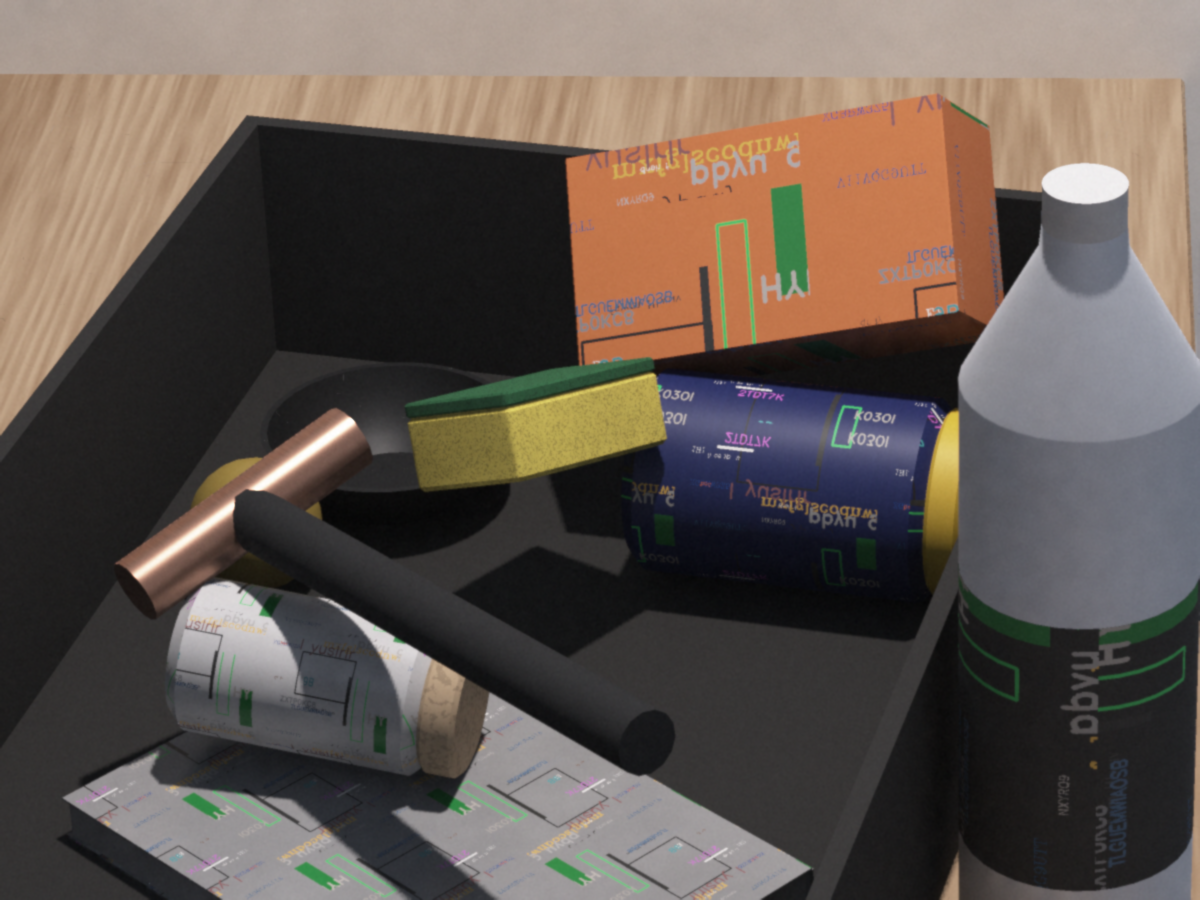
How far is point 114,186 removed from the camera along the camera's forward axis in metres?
2.358

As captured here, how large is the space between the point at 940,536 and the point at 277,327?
39.4cm

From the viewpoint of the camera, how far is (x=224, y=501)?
1863mm

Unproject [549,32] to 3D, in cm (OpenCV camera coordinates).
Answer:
(-2.6, -21.4, 243.3)

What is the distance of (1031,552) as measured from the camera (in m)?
1.682

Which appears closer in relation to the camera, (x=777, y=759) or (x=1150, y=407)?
(x=1150, y=407)

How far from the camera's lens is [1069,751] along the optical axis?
1.720 meters

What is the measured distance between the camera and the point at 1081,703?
67.27 inches

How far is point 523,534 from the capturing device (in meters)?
2.053

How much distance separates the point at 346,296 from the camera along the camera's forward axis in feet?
7.138

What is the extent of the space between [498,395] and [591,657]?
0.446 ft

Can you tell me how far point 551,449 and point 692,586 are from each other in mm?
133

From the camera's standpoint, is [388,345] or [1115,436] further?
[388,345]

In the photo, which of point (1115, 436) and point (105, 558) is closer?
point (1115, 436)

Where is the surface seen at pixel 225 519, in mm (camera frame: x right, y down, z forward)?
(-147, 27, 1859)

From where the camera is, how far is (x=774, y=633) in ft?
6.488

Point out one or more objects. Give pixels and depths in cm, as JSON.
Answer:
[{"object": "bottle", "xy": [1078, 571], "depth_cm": 168.0}, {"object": "jar", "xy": [316, 683], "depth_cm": 183.4}]

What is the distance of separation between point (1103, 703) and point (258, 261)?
1.946 ft
